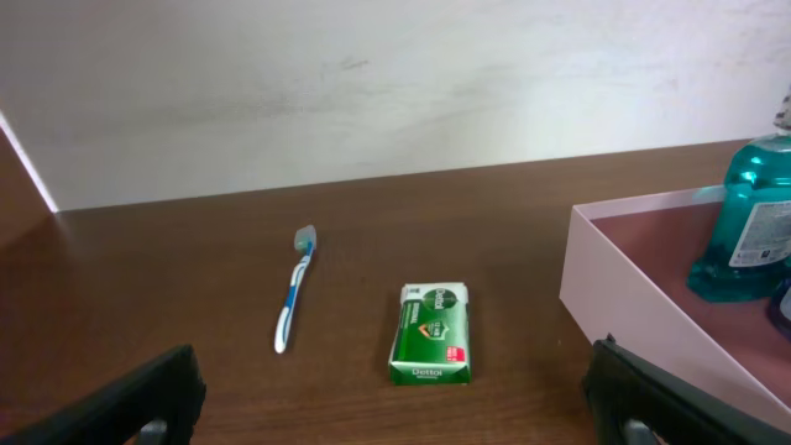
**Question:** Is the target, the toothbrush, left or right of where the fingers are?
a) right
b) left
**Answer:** b

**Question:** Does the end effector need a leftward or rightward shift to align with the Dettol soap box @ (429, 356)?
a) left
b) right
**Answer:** b

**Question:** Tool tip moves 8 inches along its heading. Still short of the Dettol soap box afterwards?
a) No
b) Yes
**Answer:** a

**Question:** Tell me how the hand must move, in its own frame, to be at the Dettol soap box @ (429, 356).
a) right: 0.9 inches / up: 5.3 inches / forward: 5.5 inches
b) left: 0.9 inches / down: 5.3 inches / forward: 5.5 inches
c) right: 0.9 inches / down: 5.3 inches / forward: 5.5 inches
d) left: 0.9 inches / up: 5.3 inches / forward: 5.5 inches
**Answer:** c

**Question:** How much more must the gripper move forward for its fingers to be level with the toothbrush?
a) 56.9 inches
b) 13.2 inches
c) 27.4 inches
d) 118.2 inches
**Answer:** b

